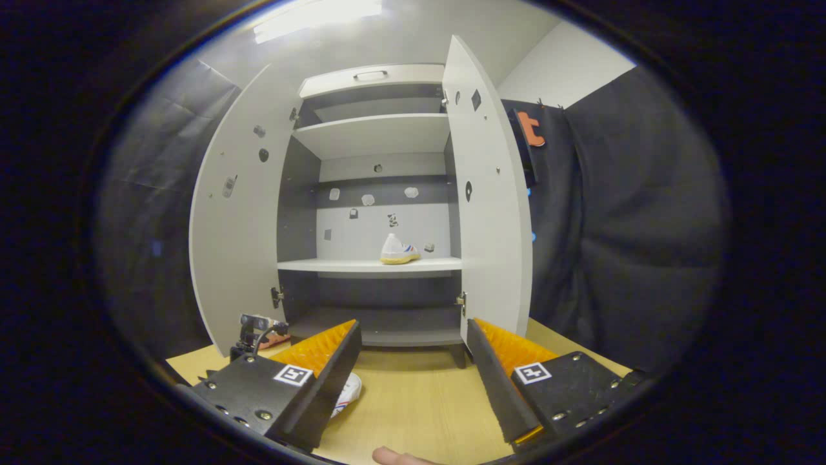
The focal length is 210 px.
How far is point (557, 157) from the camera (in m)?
0.865
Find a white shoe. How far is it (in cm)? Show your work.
Pixel: (400, 252)
Edge pixels: (383, 245), (412, 260)
Apparent span = √((412 − 383)² + (260 − 245)²) = 33 px
Actual span ≈ 7.8 cm
Distance from the camera = focal length × actual span / apparent span = 210 × 7.8 / 33 = 49.6 cm
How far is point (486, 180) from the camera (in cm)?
27.7
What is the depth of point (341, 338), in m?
0.113
